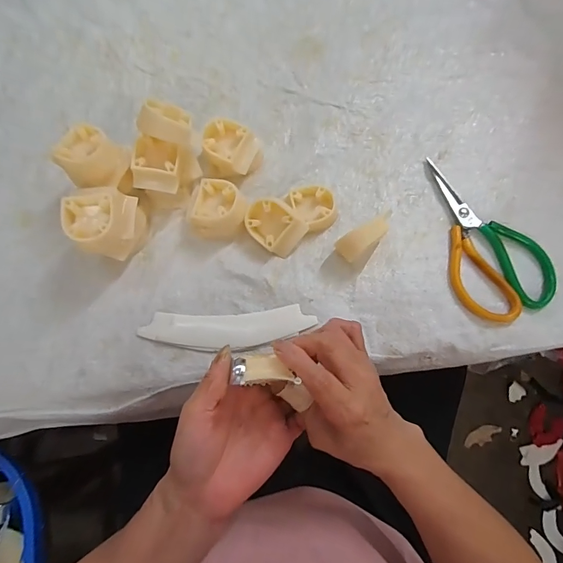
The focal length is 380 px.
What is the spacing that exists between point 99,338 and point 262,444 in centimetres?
20.7

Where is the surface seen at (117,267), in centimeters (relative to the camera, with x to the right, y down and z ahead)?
(-17.6, -1.4, 40.5)

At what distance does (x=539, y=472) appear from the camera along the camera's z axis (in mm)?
987

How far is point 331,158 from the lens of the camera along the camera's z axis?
0.440 m

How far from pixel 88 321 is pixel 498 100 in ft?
1.760

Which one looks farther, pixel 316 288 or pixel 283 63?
pixel 283 63

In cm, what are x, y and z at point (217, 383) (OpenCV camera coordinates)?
(-4.5, 7.1, 26.3)

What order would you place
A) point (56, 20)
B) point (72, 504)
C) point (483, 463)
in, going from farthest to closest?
point (483, 463)
point (72, 504)
point (56, 20)

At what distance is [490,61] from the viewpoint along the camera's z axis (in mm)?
472

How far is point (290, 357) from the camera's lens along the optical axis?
0.255m

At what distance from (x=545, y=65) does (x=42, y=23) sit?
0.646 metres

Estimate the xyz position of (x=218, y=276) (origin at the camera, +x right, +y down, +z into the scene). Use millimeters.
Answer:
(-67, -5, 401)

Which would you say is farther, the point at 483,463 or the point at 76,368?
the point at 483,463

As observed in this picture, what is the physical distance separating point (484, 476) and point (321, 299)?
92.6 cm

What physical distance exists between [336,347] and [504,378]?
978 mm

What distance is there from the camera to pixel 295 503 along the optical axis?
36.6 centimetres

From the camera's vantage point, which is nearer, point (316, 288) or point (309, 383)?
point (309, 383)

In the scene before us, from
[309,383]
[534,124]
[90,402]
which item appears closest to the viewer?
[309,383]

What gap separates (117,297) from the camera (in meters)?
0.395

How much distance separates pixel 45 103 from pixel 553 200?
605 millimetres

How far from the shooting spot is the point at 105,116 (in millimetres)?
466

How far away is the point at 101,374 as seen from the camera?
37.1 cm

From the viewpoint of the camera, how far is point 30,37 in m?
0.497
